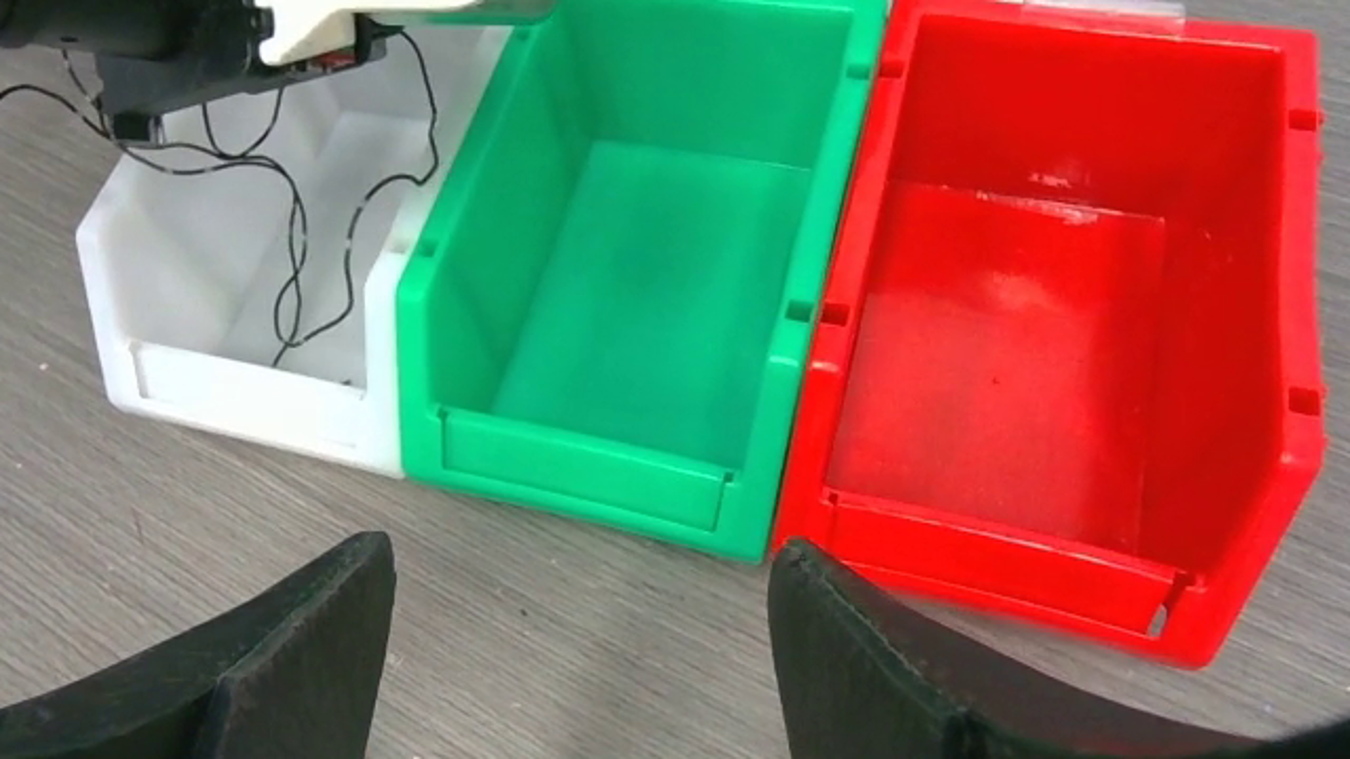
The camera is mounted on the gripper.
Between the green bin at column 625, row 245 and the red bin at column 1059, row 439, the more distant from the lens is the green bin.
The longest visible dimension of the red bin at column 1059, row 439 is 18 centimetres.
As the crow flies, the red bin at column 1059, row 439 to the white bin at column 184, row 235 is 32 centimetres.
